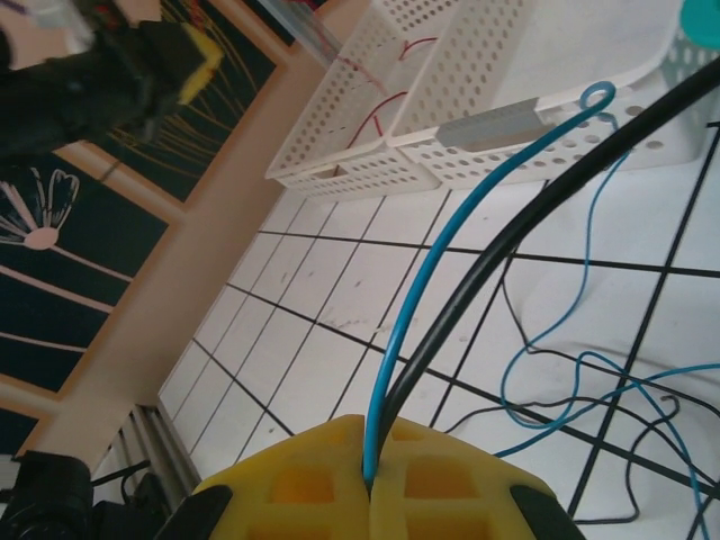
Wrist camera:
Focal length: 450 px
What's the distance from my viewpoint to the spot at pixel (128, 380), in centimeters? 72 cm.
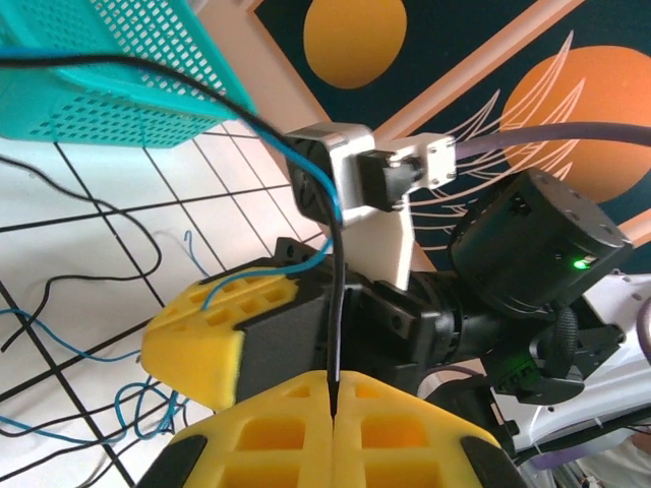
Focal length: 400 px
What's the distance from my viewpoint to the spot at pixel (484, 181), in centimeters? 66 cm.
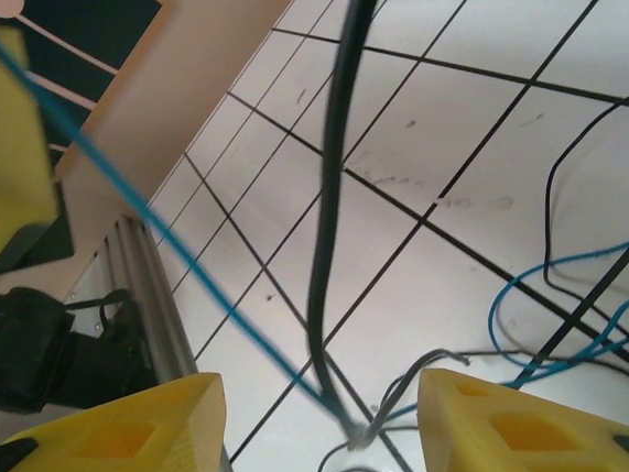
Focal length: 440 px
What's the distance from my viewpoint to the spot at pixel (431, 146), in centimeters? 28 cm.
